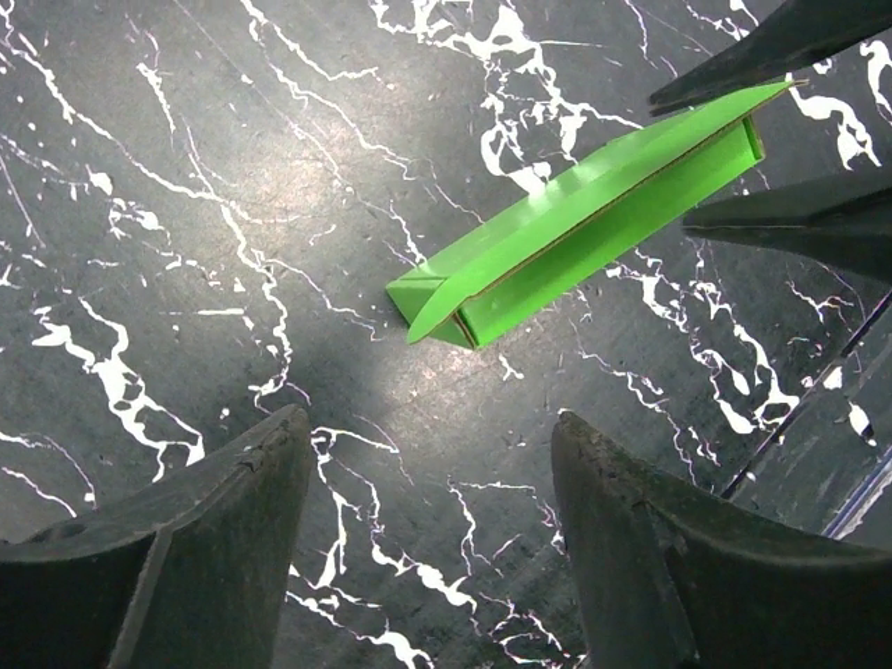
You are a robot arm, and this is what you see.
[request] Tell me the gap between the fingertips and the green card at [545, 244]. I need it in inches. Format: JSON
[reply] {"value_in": 2.5}
